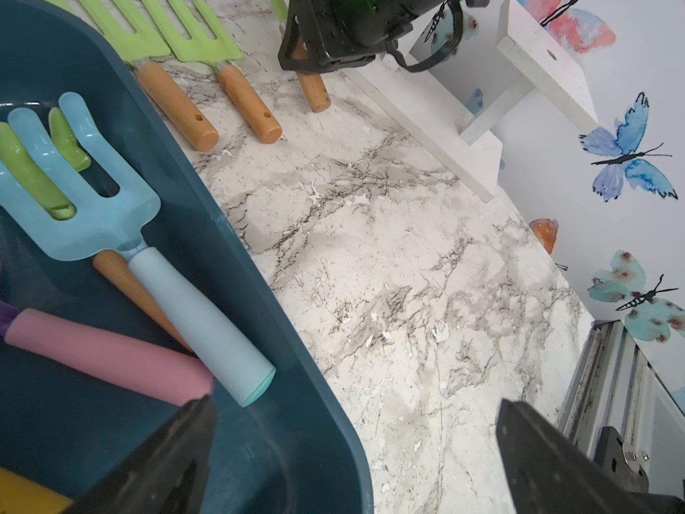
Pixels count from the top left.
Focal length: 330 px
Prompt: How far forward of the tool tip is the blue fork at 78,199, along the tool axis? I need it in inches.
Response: ~4.8 inches.

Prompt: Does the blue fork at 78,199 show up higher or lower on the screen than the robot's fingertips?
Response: Higher.

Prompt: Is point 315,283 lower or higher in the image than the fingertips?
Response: Higher.

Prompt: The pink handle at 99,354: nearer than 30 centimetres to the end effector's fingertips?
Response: Yes.

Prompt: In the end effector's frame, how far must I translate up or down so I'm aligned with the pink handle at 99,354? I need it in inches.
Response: 1.9 inches down.

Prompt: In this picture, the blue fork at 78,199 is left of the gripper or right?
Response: Left.

